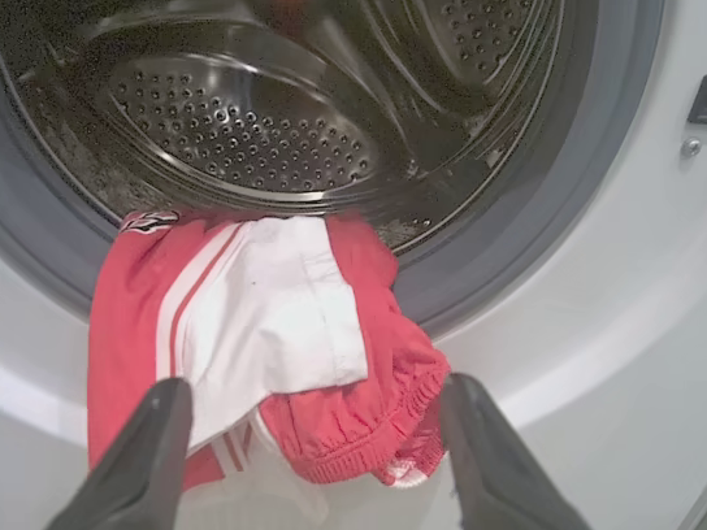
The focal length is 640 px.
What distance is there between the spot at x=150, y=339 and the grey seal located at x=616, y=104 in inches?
about 10 inches
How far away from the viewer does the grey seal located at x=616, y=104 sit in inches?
about 12 inches
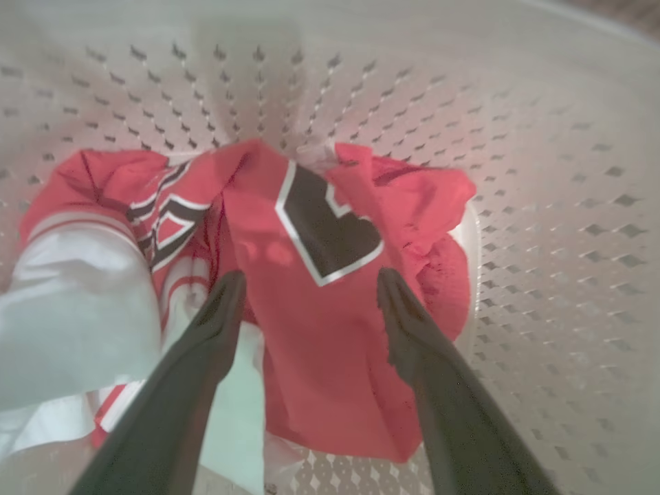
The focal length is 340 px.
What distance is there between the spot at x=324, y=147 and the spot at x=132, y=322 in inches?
about 5 inches
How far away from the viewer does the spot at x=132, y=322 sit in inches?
about 6 inches
